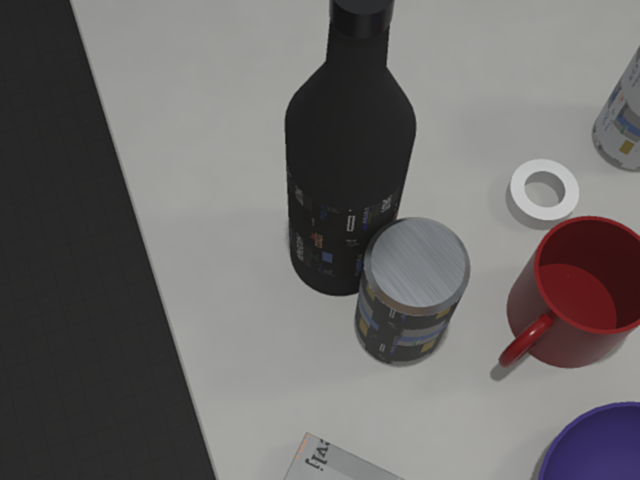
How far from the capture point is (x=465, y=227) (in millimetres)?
663

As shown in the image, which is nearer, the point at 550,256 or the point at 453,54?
the point at 550,256

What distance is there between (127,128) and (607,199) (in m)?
0.394

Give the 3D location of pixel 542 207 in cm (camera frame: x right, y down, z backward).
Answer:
(17.2, -2.5, -65.0)

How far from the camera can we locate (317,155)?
0.462 metres

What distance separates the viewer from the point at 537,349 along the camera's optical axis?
1.991 feet

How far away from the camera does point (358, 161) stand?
1.505 feet

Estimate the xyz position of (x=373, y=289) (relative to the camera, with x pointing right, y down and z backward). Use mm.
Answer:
(33, 30, -515)

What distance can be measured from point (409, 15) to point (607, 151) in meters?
0.210

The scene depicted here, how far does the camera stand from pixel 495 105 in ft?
2.328

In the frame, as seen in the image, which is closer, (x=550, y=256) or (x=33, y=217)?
(x=550, y=256)

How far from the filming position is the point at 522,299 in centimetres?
59.0

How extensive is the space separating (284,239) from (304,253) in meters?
0.071

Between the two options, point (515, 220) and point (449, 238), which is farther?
point (515, 220)

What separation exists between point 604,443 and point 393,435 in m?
0.146

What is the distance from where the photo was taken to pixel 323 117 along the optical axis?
44.6 centimetres

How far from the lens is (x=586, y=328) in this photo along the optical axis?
54.4cm

